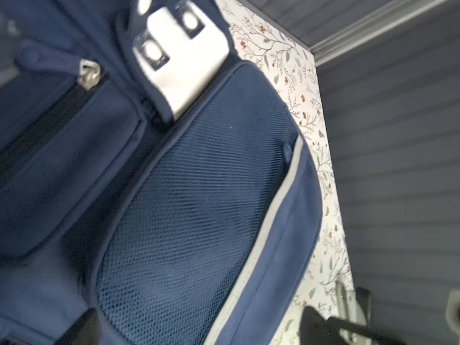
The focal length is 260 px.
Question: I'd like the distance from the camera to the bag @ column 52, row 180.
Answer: 12.1 cm

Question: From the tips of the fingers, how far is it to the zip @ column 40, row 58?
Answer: 13.5 cm

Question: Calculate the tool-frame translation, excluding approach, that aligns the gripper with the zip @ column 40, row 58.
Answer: 7.7 cm left, then 8.0 cm up

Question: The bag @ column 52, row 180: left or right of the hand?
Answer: left

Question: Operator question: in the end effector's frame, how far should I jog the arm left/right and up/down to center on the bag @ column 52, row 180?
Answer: 6.8 cm left, then 3.2 cm up

